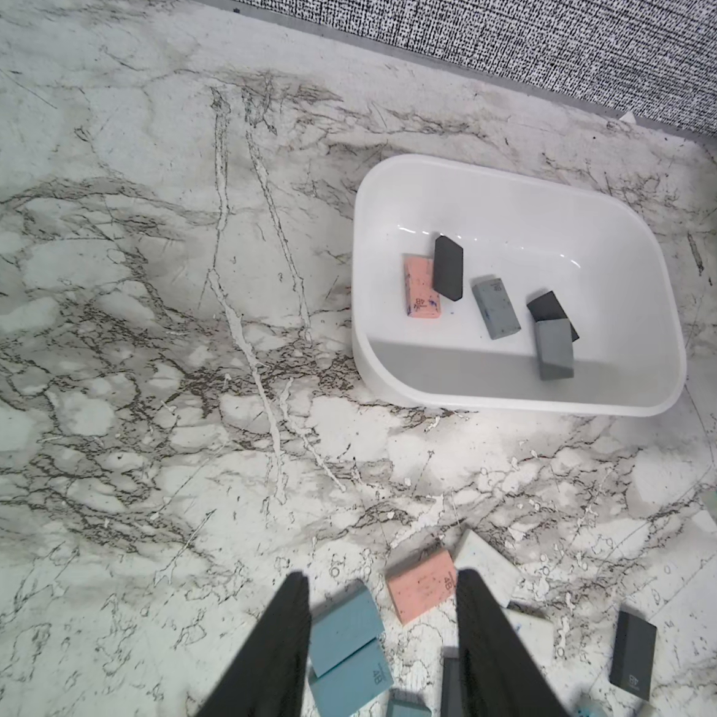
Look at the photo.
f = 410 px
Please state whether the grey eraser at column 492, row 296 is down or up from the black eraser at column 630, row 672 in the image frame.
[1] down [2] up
2
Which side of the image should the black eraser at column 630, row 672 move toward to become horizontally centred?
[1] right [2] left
2
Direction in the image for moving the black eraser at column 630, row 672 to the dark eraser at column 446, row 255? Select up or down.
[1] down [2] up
2
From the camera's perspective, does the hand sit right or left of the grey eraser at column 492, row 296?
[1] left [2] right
1
